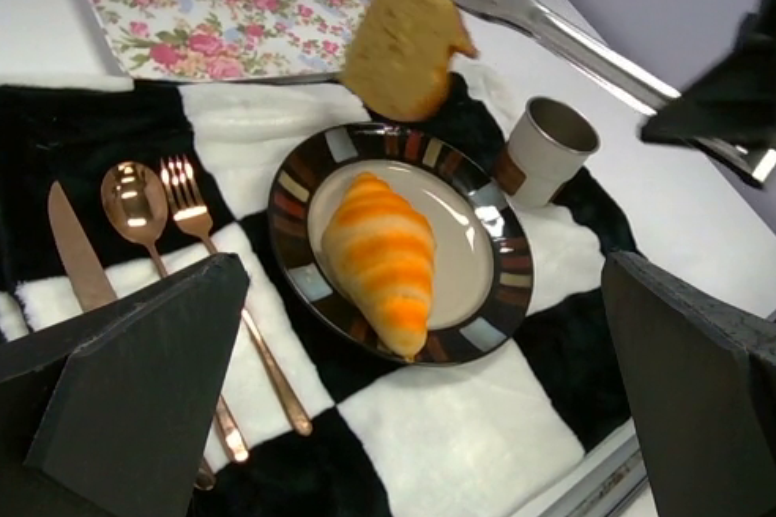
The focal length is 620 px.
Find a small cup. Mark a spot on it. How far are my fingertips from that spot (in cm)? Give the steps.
Where the fingertips would meet: at (420, 265), depth: about 14.9 cm
Small cup: at (551, 142), depth: about 53.5 cm
Forward = object depth - fingertip depth = 53.5 - 14.9 = 38.6 cm
Right of the fingertips: about 9.8 cm
Down from the fingertips: about -6.4 cm
Distance = sqrt(forward^2 + right^2 + down^2) = sqrt(38.6^2 + 9.8^2 + (-6.4)^2) = 40.3 cm
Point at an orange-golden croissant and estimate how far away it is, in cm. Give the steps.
Position in the image: (379, 245)
Opposite edges: (348, 295), (431, 231)
Span in pixels = sqrt((431 - 348)^2 + (295 - 231)^2) = 105 px
Physical span: about 7.4 cm
Depth = focal length * physical span / span in pixels = 620 * 7.4 / 105 = 43.7 cm
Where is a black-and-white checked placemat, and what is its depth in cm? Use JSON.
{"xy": [420, 457], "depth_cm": 39.2}
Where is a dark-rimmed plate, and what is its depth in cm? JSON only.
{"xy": [483, 279], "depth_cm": 50.2}
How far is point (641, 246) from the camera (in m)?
0.650
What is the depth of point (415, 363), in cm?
41.6
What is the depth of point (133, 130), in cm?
43.9
